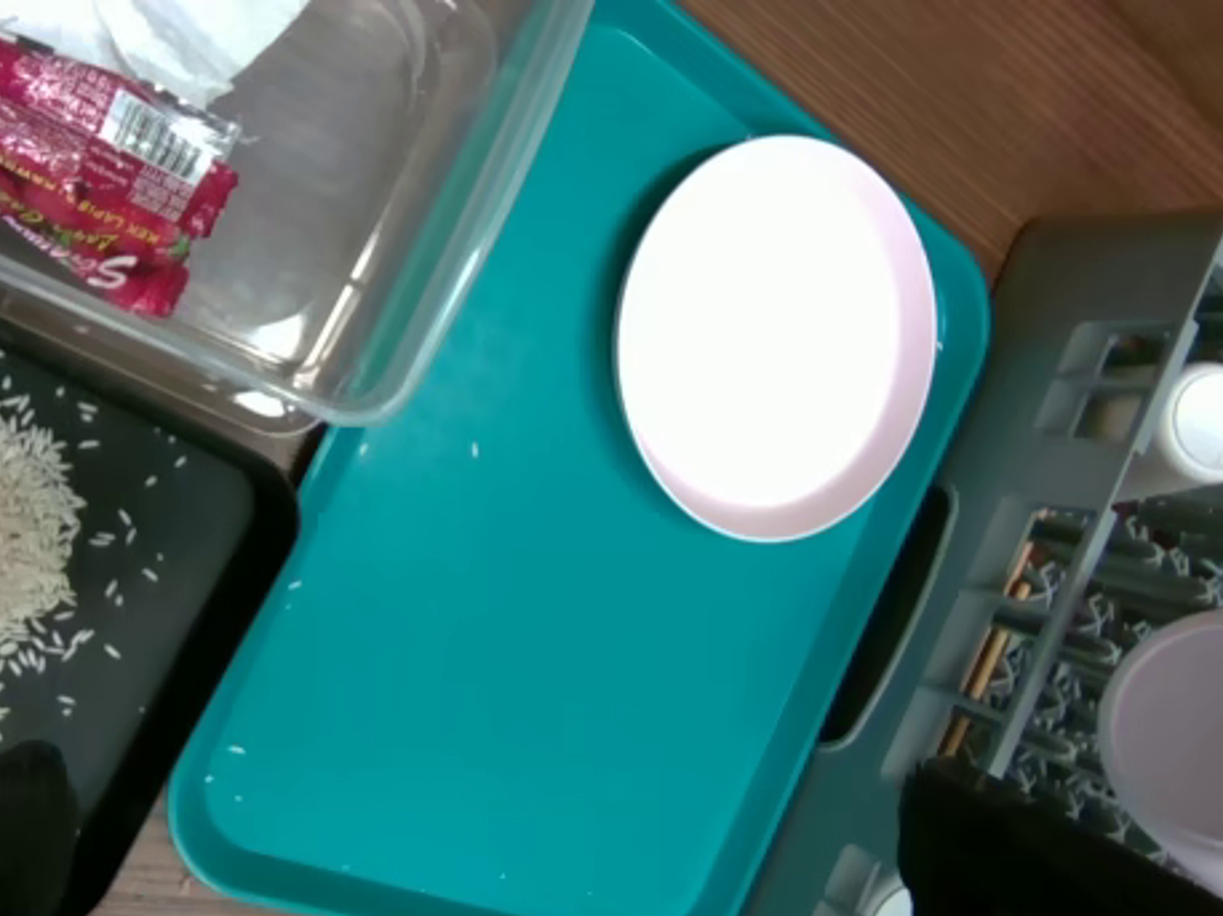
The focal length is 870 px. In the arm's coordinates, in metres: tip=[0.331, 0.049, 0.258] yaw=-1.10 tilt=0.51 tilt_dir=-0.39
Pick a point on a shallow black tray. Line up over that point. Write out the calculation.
Shallow black tray: at (217, 516)
Going straight down, the gripper lands at: (224, 485)
Gap right in the picture ≈ -0.003 m
Gap up in the picture ≈ -0.012 m
Picture right, in the arm's axes = (cos(yaw), sin(yaw)) = (cos(-1.10), sin(-1.10)) = (0.454, -0.891)
Picture up, in the arm's axes = (-sin(yaw), cos(yaw)) = (0.891, 0.454)
Move = gap right × picture right + gap up × picture up = -0.003 × (0.454, -0.891) + (-0.012) × (0.891, 0.454) = (-0.012, -0.003) m
Target = tip + move = (0.331, 0.049) + (-0.012, -0.003) = (0.319, 0.046) m
Length of the move = √((-0.012)² + (-0.003)²) = 0.012 m
Already lined up (within 0.02 m)? 0.012 < 0.02, so yes
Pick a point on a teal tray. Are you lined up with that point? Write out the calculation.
Teal tray: at (498, 751)
Going straight down, the gripper lands at: (224, 485)
Gap right in the picture ≈ 0.117 m
Gap up in the picture ≈ -0.129 m
Picture right, in the arm's axes = (cos(yaw), sin(yaw)) = (cos(-1.10), sin(-1.10)) = (0.454, -0.891)
Picture up, in the arm's axes = (-sin(yaw), cos(yaw)) = (0.891, 0.454)
Move = gap right × picture right + gap up × picture up = 0.117 × (0.454, -0.891) + (-0.129) × (0.891, 0.454) = (-0.062, -0.163) m
Target = tip + move = (0.331, 0.049) + (-0.062, -0.163) = (0.269, -0.114) m
Length of the move = √((-0.062)² + (-0.163)²) = 0.174 m
Lined up (within 0.02 m)? 0.174 ≥ 0.02, so no
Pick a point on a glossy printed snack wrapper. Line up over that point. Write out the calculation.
Glossy printed snack wrapper: at (81, 158)
Going straight down, the gripper lands at: (224, 485)
Gap right in the picture ≈ -0.044 m
Gap up in the picture ≈ 0.109 m
Picture right, in the arm's axes = (cos(yaw), sin(yaw)) = (cos(-1.10), sin(-1.10)) = (0.454, -0.891)
Picture up, in the arm's axes = (-sin(yaw), cos(yaw)) = (0.891, 0.454)
Move = gap right × picture right + gap up × picture up = -0.044 × (0.454, -0.891) + 0.109 × (0.891, 0.454) = (0.077, 0.089) m
Target = tip + move = (0.331, 0.049) + (0.077, 0.089) = (0.408, 0.138) m
Length of the move = √(0.077² + 0.089²) = 0.118 m
Already lined up (within 0.02 m)? 0.118 ≥ 0.02, so no
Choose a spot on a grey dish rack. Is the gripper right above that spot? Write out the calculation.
Grey dish rack: at (1042, 572)
Going straight down, the gripper lands at: (224, 485)
Gap right in the picture ≈ 0.358 m
Gap up in the picture ≈ -0.045 m
Picture right, in the arm's axes = (cos(yaw), sin(yaw)) = (cos(-1.10), sin(-1.10)) = (0.454, -0.891)
Picture up, in the arm's axes = (-sin(yaw), cos(yaw)) = (0.891, 0.454)
Move = gap right × picture right + gap up × picture up = 0.358 × (0.454, -0.891) + (-0.045) × (0.891, 0.454) = (0.122, -0.339) m
Target = tip + move = (0.331, 0.049) + (0.122, -0.339) = (0.453, -0.290) m
Length of the move = √(0.122² + (-0.339)²) = 0.360 m
Lined up (within 0.02 m)? 0.360 ≥ 0.02, so no
